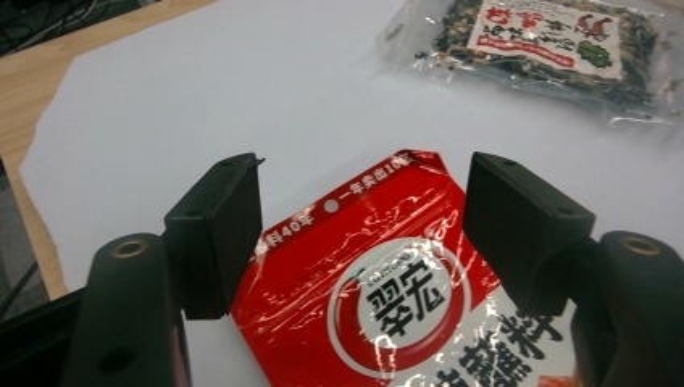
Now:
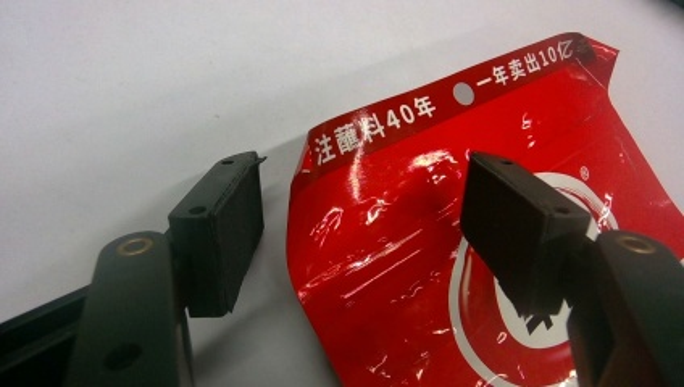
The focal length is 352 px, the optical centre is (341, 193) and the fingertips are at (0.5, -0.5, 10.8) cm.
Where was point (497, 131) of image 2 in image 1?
[355, 224]
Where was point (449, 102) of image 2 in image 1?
[322, 213]
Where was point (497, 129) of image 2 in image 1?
[355, 223]
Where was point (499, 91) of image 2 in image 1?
[356, 198]
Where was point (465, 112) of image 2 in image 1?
[332, 216]
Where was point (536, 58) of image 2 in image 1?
[383, 170]
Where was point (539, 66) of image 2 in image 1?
[386, 174]
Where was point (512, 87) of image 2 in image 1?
[365, 194]
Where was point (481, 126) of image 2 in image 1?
[345, 222]
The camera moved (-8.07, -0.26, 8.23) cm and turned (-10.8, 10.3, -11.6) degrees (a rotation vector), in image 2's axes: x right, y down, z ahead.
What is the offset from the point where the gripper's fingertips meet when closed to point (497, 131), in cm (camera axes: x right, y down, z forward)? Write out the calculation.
In image 1: (355, 224)
Lens distortion: small
Corrected for the turn = (355, 224) rotated by (10.8, -10.3, 11.6) degrees = (292, 153)
Parallax in x = 292 - 497 = -205 px
Pixels from centre = 292 - 341 = -49 px
Depth = (focal length × move right - pixels from centre × move ahead) / parallax = (352 × (-8.07) - (-49) × 8.23) / (-205) = (-2840.64 - (-403.27)) / (-205) = -2437.37 / (-205) = 11.9 cm
Right of the camera = (x - centre x) × depth / focal length = (497 - 341) × 11.9 / 352 = 5.3 cm
Down from the camera = (y - centre y) × depth / focal length = (131 - 193) × 11.9 / 352 = -2.1 cm
From the fingertips = (right, down, depth) - fingertips = (5.3, -2.1, 11.9) - (0.5, -0.5, 10.8) = (4.8, -1.6, 1.1) cm
Would closing now pinch that exact spot? no
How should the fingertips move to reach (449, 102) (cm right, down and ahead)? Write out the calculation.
In image 1: (322, 213)
Lens distortion: small
Corrected for the turn = (322, 213) rotated by (10.8, -10.3, 11.6) degrees = (260, 135)
Parallax in x = 260 - 449 = -189 px
Pixels from centre = 260 - 341 = -81 px
Depth = (focal length × move right - pixels from centre × move ahead) / parallax = (352 × (-8.07) - (-81) × 8.23) / (-189) = (-2840.64 - (-666.63)) / (-189) = -2174.01 / (-189) = 11.5 cm
Right of the camera = (x - centre x) × depth / focal length = (449 - 341) × 11.5 / 352 = 3.5 cm
Down from the camera = (y - centre y) × depth / focal length = (102 - 193) × 11.5 / 352 = -3.0 cm
From the fingertips = (right, down, depth) - fingertips = (3.5, -3.0, 11.5) - (0.5, -0.5, 10.8) = (3.0, -2.5, 0.7) cm
Would closing now pinch that exact spot? no
